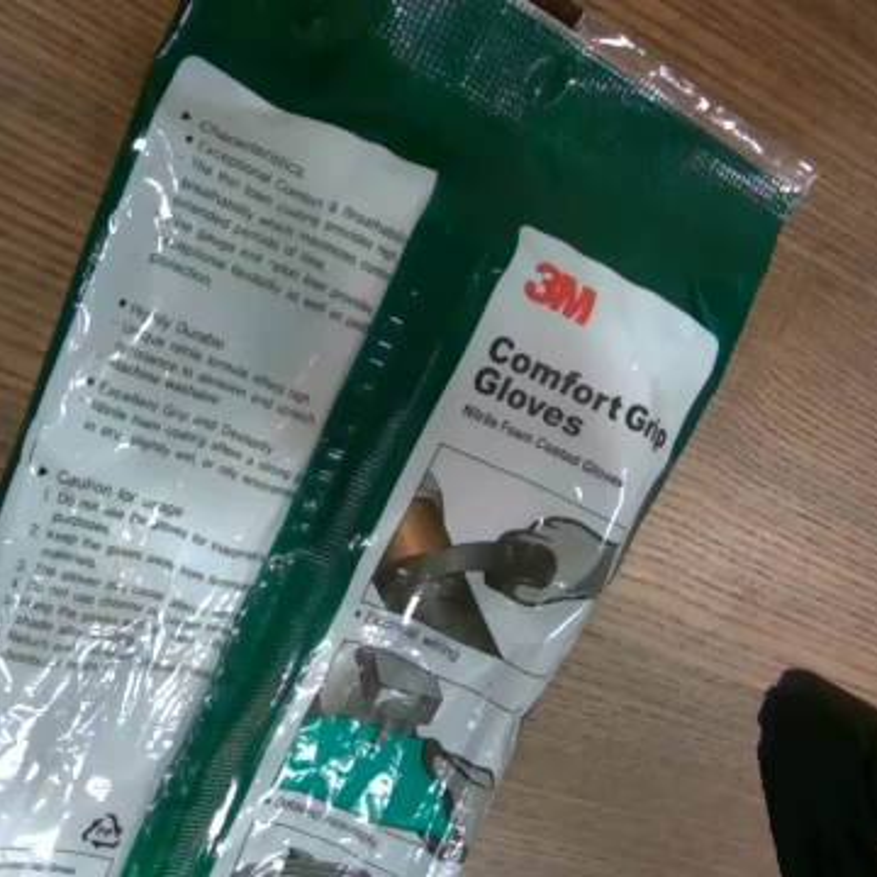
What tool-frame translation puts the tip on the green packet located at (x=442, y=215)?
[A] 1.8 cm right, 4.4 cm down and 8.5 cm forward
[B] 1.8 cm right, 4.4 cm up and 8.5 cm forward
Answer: B
